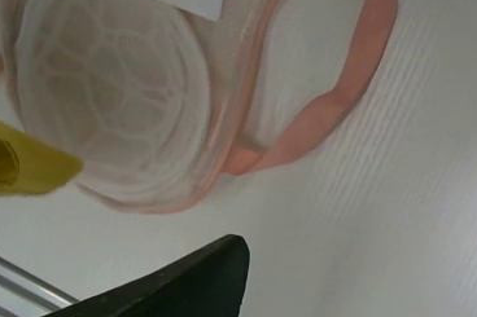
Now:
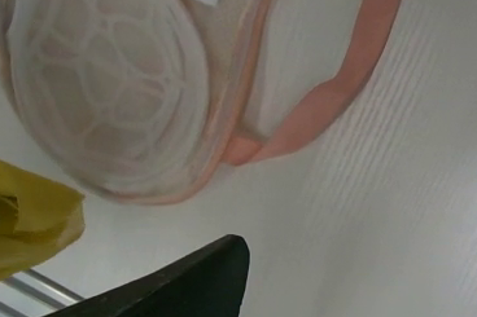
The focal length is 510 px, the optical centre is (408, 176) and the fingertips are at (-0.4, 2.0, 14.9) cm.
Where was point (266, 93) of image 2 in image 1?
[266, 105]
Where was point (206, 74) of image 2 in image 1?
[208, 87]
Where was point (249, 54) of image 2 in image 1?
[250, 68]
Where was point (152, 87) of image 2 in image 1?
[155, 99]
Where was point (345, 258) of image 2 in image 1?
[342, 264]
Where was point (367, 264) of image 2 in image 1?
[364, 270]
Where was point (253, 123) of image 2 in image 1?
[252, 133]
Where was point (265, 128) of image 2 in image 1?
[264, 139]
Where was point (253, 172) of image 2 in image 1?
[253, 181]
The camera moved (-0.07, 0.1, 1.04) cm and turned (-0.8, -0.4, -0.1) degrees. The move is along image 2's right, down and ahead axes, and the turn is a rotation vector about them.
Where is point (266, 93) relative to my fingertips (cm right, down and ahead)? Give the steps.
Match in image 1: (266, 105)
Lens distortion: small
Without the rotation = (266, 105) rotated by (0.8, 0.4, 0.1) degrees = (270, 98)
Disparity in y = 98 - 93 = 5 px, too small to triangulate
Depth by eye ≈ 31.7 cm
Right of the camera = (x - centre x) * depth / focal length = (266 - 408) * 31.7 / 510 = -8.8 cm
Down from the camera = (y - centre y) * depth / focal length = (93 - 176) * 31.7 / 510 = -5.2 cm
Offset = (right, down, depth) - fingertips = (-8.8, -5.2, 31.7) - (-0.4, 2.0, 14.9) = (-8.4, -7.2, 16.8) cm
If I closed now, would that point be between the fingertips? no
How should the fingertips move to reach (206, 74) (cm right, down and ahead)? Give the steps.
Match in image 1: (208, 87)
Lens distortion: small
Without the rotation = (208, 87) rotated by (0.8, 0.4, 0.1) degrees = (212, 80)
Disparity in x = 212 - 206 = 6 px, too small to triangulate
Depth by eye ≈ 29.6 cm
Right of the camera = (x - centre x) * depth / focal length = (206 - 408) * 29.6 / 510 = -11.7 cm
Down from the camera = (y - centre y) * depth / focal length = (74 - 176) * 29.6 / 510 = -5.9 cm
Offset = (right, down, depth) - fingertips = (-11.7, -5.9, 29.6) - (-0.4, 2.0, 14.9) = (-11.3, -7.9, 14.7) cm
If I closed now, would that point be between the fingertips? no
